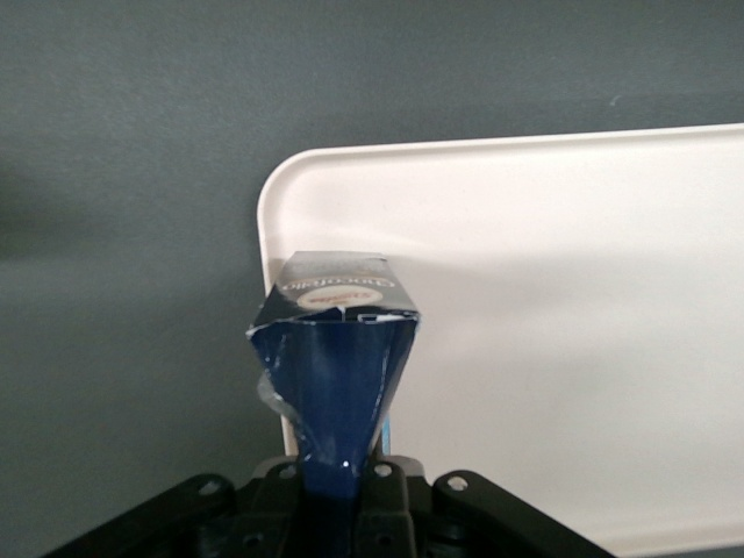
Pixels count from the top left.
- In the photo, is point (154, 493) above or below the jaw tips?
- below
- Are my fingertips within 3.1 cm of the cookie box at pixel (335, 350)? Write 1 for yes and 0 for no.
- 0
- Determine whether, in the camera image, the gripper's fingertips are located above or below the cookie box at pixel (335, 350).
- below
